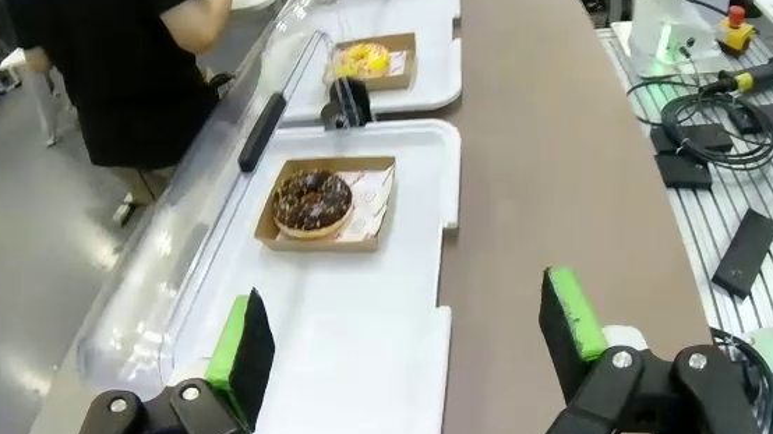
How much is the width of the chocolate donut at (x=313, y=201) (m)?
Best guess: 0.091 meters.
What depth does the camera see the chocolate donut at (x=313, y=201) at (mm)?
About 565 millimeters from the camera.
